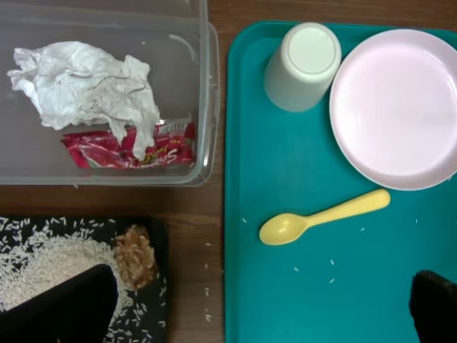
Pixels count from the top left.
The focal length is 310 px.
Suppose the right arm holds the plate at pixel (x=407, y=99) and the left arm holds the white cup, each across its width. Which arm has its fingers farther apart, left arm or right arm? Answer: right arm
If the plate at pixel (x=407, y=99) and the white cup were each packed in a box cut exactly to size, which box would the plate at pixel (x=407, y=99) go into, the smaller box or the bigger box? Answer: the bigger box
